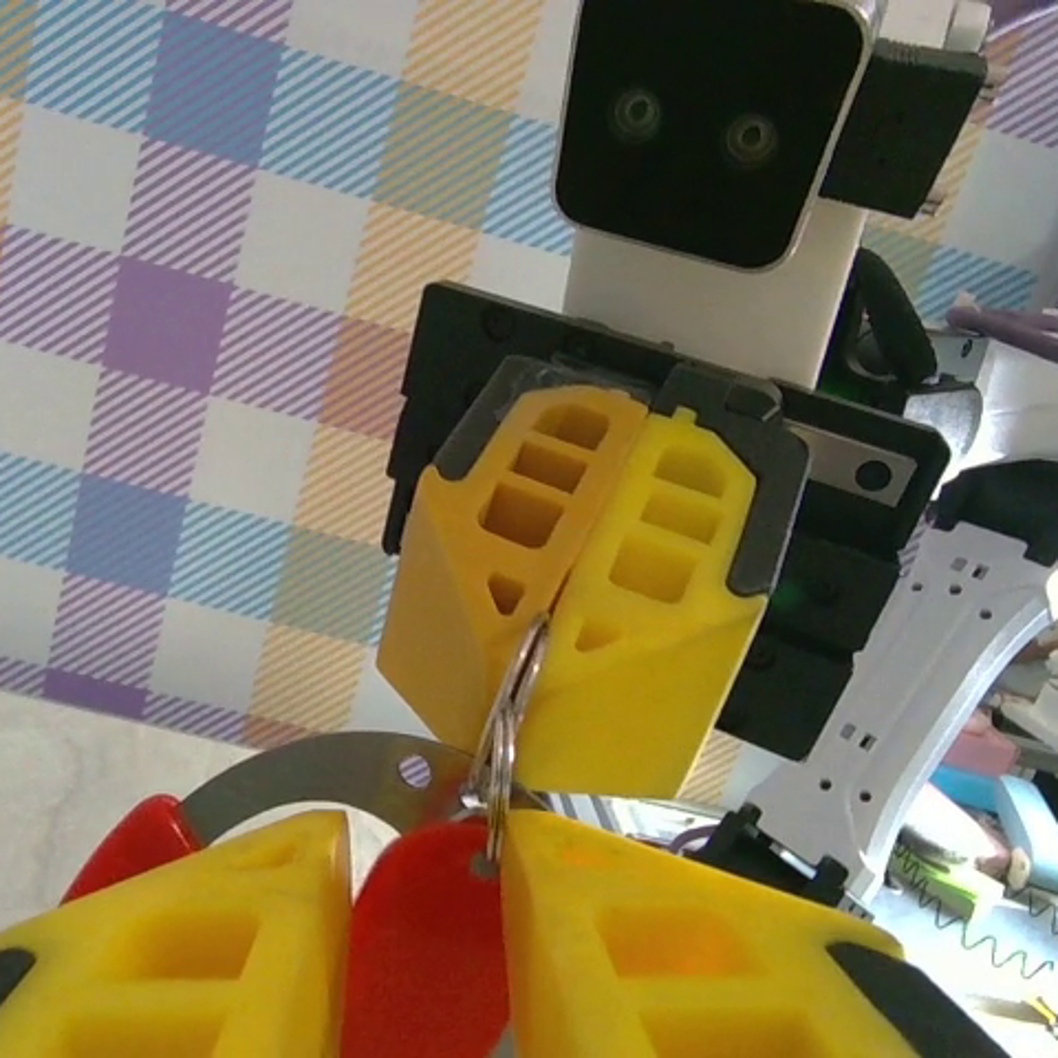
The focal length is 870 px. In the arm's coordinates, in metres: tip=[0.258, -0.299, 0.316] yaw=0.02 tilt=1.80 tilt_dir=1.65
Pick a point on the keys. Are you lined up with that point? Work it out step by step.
Keys: pixel (430, 948)
Going straight down, the gripper lands at: (393, 976)
Gap right in the picture ≈ 0.004 m
Gap up in the picture ≈ 0.005 m
Picture right, in the arm's axes = (cos(yaw), sin(yaw)) = (cos(0.02), sin(0.02)) = (1.000, 0.020)
Picture up, in the arm's axes = (-sin(yaw), cos(yaw)) = (-0.020, 1.000)
Move = gap right * picture right + gap up * picture up = 0.004 * (1.000, 0.020) + 0.005 * (-0.020, 1.000) = (0.004, 0.005) m
Goal = tip + move = (0.258, -0.299) + (0.004, 0.005) = (0.262, -0.294) m
Distance to move = sqrt(0.004^2 + 0.005^2) = 0.006 m
Lined up (within 0.02 m)? 0.006 < 0.02, so yes
